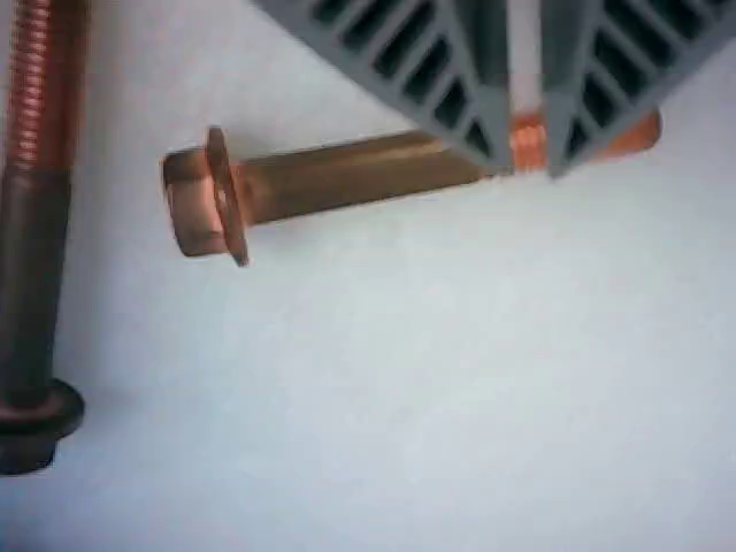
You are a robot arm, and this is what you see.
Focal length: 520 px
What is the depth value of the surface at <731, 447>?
About 14.5 cm
